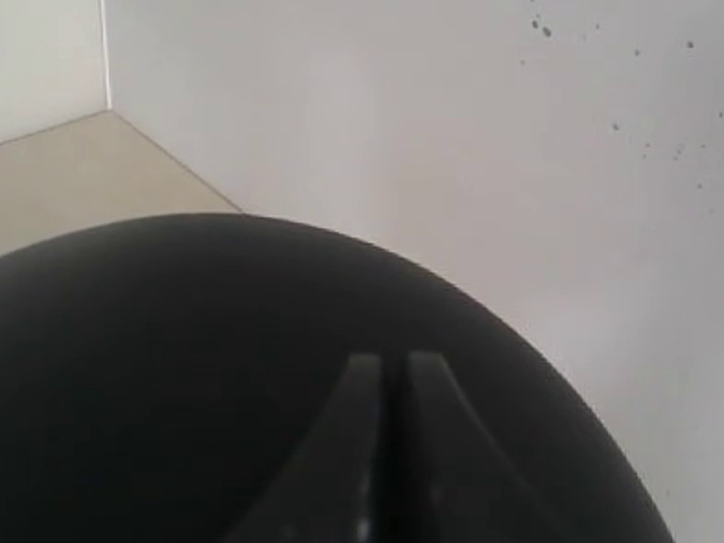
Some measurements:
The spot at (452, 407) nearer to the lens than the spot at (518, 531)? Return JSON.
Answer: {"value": false}
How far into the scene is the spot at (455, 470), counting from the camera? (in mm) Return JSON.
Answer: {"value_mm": 90}
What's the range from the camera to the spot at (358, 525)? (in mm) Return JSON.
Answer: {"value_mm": 81}
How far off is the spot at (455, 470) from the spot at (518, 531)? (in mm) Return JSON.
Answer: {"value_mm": 11}
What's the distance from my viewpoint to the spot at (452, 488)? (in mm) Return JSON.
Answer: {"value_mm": 86}
